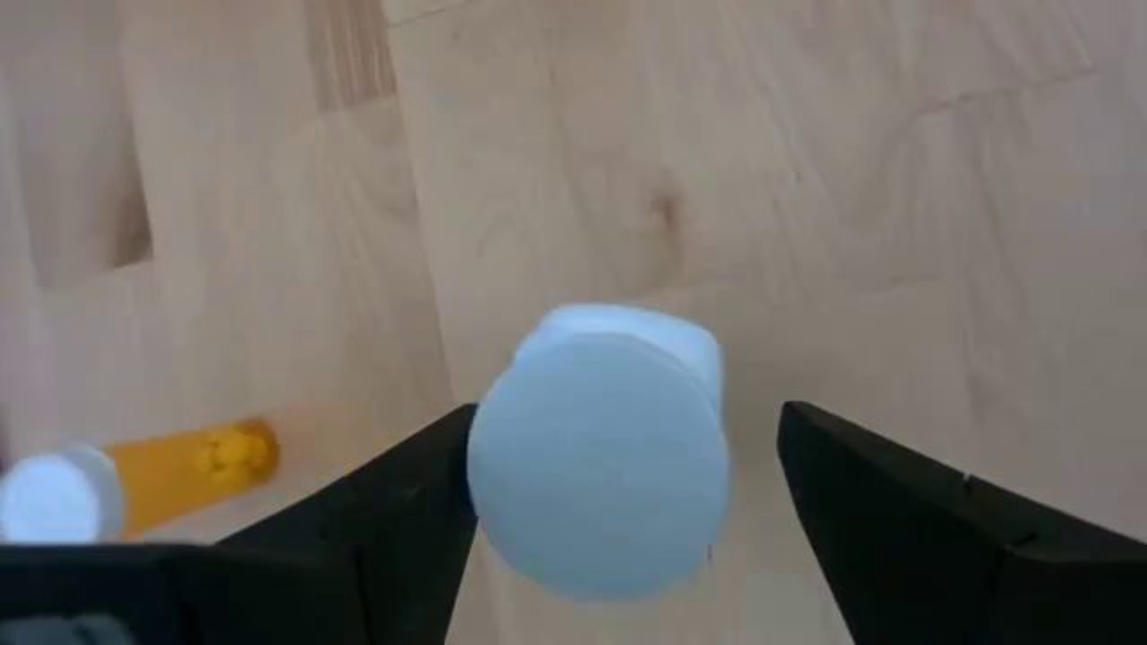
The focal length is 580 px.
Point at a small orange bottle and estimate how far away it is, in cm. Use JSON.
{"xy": [85, 493], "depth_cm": 12.4}
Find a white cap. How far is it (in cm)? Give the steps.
Position in the image: (599, 448)
Endpoints: (468, 453), (726, 453)
Size in the image = 726 - 468 = 258 px
Actual size ≈ 3.6 cm
Depth = focal length · actual size / size in the image = 580 · 3.6 / 258 = 8.1 cm
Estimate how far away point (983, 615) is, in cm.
6.0
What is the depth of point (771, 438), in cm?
15.7
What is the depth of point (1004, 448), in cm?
14.8
